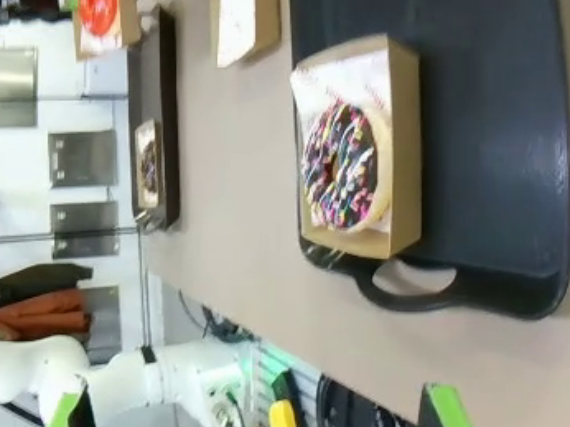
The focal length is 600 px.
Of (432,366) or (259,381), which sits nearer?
(432,366)

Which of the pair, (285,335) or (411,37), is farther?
(285,335)

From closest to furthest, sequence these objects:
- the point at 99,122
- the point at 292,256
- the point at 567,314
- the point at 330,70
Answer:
the point at 567,314, the point at 330,70, the point at 292,256, the point at 99,122

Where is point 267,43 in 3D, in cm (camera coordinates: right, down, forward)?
(-1.7, -17.7, 60.5)

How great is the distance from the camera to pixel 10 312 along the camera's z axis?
12.177 feet

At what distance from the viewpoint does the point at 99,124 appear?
164.88 inches

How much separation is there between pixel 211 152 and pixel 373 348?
42.6 cm

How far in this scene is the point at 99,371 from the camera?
3.459ft

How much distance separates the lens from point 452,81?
0.372 metres

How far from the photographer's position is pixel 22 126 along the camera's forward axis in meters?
3.949

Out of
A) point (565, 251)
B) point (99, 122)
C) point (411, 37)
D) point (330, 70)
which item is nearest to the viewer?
point (565, 251)

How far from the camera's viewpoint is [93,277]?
4205 mm

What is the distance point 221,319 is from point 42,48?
139.49 inches

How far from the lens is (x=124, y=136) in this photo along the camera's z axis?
426.9 cm

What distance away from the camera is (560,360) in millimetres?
307

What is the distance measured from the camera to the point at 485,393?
14.24 inches

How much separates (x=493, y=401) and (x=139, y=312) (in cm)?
421.4

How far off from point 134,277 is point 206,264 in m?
3.667

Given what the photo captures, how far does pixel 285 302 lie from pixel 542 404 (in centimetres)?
34.6

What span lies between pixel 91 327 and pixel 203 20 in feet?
12.340

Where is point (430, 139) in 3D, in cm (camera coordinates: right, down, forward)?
(9.9, -5.0, 39.6)

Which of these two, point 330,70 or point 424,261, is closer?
point 424,261

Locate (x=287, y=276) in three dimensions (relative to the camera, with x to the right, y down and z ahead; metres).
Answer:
(0.003, 0.065, 0.619)
